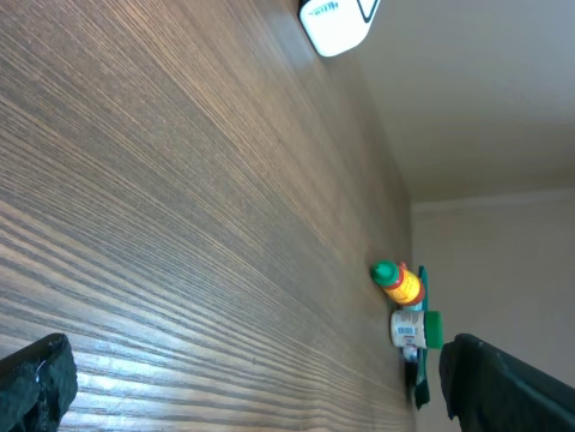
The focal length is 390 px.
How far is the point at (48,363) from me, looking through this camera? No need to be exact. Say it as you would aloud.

eight centimetres

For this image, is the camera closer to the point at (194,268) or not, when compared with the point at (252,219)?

yes

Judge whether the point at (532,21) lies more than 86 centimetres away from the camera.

no

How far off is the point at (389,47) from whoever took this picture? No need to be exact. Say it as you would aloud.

sixty-six centimetres

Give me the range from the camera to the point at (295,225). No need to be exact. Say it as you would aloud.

thirty-nine centimetres

